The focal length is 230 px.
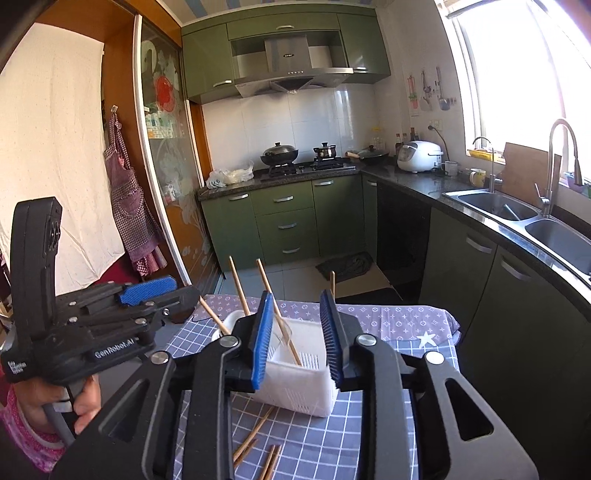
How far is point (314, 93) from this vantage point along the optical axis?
182.3 centimetres

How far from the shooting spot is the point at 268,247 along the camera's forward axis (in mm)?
1868

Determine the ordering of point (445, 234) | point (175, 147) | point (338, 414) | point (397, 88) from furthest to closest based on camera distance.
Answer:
1. point (397, 88)
2. point (175, 147)
3. point (445, 234)
4. point (338, 414)

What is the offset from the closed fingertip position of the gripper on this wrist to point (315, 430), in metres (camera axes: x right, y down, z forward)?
(0.030, 0.227, 0.111)

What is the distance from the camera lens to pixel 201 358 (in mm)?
68

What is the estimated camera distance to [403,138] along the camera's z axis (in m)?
1.636

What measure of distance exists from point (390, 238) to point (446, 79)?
120.7cm

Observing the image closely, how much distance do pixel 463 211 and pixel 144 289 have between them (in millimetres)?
896

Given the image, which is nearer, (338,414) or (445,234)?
(338,414)

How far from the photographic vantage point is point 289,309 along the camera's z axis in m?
0.495

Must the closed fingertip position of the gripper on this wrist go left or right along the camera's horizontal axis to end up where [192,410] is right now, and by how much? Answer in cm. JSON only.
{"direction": "left", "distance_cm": 2.9}

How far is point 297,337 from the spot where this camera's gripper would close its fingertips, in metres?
0.146

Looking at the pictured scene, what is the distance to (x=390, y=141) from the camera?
1.763m

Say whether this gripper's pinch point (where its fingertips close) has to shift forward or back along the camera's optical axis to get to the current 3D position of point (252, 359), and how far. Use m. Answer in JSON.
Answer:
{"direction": "back", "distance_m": 0.054}

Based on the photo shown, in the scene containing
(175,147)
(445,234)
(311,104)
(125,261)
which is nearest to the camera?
(445,234)

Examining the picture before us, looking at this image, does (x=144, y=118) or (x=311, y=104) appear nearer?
(x=144, y=118)

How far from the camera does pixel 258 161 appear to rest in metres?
2.048

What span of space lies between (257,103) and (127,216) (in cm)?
152.9

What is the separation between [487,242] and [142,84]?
70.18 inches

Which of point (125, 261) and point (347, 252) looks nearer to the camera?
point (125, 261)

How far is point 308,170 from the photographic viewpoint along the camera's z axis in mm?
1771

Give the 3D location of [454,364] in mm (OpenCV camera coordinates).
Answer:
(274, 206, 275)

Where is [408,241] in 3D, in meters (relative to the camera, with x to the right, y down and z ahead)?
(0.625, -0.014, 1.125)

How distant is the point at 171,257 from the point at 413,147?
1668 mm

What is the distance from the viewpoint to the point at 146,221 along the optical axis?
1096 mm

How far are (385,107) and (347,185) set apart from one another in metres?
0.963

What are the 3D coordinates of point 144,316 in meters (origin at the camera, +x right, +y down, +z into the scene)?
(-0.103, 0.050, 0.127)
